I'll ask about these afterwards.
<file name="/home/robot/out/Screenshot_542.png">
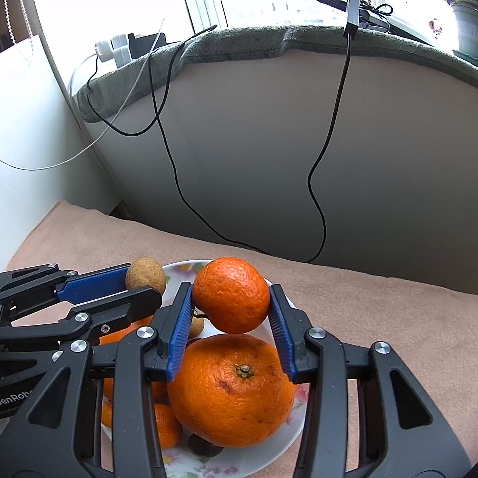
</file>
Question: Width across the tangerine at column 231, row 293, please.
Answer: roughly 4.0 centimetres

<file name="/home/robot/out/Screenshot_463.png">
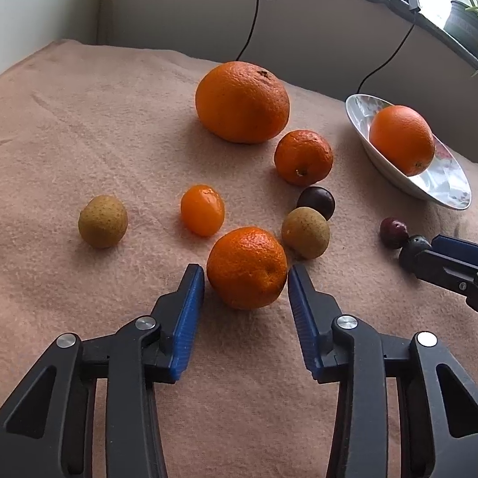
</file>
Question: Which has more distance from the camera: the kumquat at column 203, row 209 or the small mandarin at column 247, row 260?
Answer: the kumquat

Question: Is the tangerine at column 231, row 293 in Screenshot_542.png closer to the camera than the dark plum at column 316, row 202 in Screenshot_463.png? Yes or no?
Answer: yes

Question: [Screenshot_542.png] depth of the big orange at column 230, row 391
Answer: roughly 8.5 centimetres

